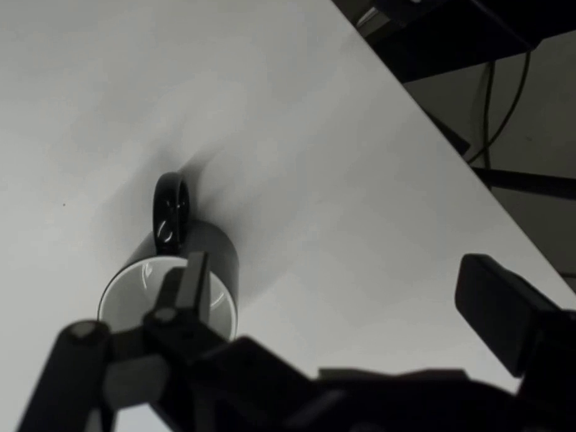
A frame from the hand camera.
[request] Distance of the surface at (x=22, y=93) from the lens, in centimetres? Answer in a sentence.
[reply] The distance from the camera to the surface at (x=22, y=93) is 32.2cm.
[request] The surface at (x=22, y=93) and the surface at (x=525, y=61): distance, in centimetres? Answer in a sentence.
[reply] Measured point to point, the surface at (x=22, y=93) and the surface at (x=525, y=61) are 101.8cm apart.
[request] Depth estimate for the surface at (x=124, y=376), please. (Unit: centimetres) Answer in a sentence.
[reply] The depth of the surface at (x=124, y=376) is 10.6cm.
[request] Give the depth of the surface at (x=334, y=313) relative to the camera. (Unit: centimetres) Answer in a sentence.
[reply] The surface at (x=334, y=313) lies at roughly 37.5cm from the camera.
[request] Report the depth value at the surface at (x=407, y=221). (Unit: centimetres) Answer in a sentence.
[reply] From where the picture was taken, the surface at (x=407, y=221) is about 36.2cm away.
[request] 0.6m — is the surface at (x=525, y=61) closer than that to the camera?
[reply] nope
